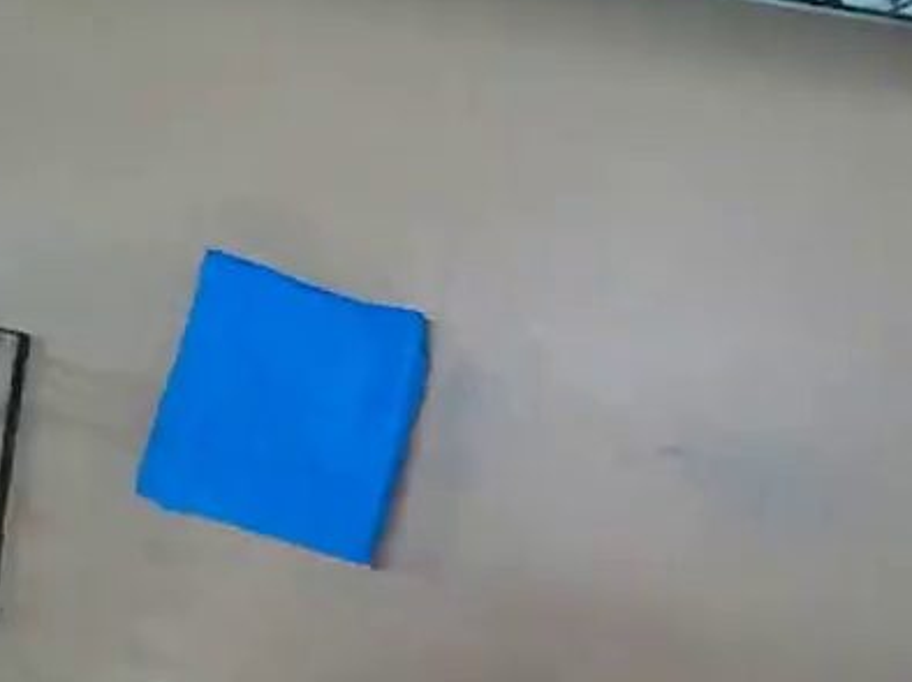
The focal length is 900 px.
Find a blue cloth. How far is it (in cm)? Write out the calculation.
Location: (290, 403)
Endpoints: (251, 531), (324, 292)
Size in pixels = √((324 - 251)² + (531 - 292)²) = 250 px
Real size ≈ 18.2 cm
Depth = focal length · real size / size in pixels = 900 · 18.2 / 250 = 65.5 cm
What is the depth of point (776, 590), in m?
0.630
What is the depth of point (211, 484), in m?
0.657
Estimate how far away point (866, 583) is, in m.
0.623
